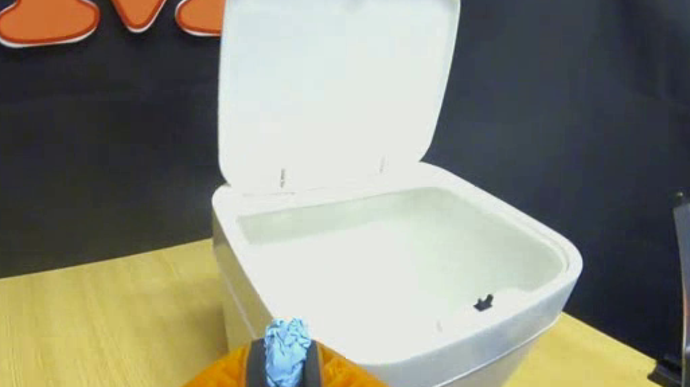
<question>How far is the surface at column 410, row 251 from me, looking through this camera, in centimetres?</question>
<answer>42.5</answer>
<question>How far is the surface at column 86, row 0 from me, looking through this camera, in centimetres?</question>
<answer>35.6</answer>
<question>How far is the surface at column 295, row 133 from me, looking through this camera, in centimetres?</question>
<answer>32.4</answer>
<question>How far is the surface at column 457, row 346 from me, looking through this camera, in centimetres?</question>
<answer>19.8</answer>
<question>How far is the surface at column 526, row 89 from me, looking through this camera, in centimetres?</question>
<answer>84.5</answer>
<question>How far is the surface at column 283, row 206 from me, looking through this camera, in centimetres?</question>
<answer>33.6</answer>
